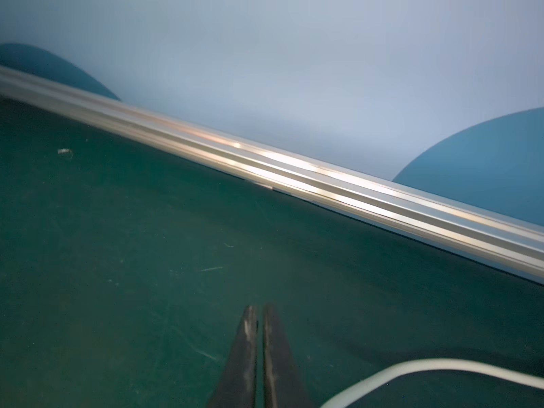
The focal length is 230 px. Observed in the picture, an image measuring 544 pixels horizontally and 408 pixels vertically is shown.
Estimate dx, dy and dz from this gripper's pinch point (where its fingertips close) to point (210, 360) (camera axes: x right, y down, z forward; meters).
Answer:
(-0.051, 0.087, 0.115)

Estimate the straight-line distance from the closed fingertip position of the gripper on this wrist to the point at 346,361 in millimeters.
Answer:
172

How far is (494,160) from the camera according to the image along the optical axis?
0.229 metres

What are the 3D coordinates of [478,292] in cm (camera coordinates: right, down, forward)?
(23.0, 9.2, 28.0)

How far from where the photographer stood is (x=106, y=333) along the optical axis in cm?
21.5

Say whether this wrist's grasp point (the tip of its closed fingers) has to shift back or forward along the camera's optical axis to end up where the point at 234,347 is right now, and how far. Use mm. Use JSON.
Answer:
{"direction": "back", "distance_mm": 22}

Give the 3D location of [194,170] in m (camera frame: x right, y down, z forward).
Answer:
(-0.126, -0.051, 0.357)

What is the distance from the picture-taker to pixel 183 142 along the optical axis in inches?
11.36

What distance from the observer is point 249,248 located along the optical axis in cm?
28.5

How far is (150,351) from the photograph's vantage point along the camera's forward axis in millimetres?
211

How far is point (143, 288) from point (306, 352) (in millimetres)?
179

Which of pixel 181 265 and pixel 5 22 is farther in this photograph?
pixel 5 22

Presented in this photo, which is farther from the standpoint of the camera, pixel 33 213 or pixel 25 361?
pixel 33 213

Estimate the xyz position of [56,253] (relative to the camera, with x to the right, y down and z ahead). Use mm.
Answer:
(-256, 55, 255)

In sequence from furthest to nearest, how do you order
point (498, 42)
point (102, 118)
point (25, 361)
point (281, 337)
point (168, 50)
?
point (102, 118), point (168, 50), point (25, 361), point (498, 42), point (281, 337)

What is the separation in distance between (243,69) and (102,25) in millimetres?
212

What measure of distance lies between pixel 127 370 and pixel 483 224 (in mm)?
351

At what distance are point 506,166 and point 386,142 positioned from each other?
102 millimetres

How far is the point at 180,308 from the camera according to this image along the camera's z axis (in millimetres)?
235

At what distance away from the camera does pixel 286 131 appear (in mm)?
293

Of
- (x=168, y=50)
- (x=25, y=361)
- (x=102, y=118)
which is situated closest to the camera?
(x=25, y=361)

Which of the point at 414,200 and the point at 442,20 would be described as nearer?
the point at 442,20

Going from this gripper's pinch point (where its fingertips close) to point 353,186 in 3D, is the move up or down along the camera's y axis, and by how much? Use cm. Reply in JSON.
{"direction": "up", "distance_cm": 6.5}

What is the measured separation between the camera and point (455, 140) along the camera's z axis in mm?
229

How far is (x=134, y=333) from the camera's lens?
21.8cm

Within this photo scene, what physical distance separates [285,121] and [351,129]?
7.7cm

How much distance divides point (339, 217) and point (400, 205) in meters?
0.093
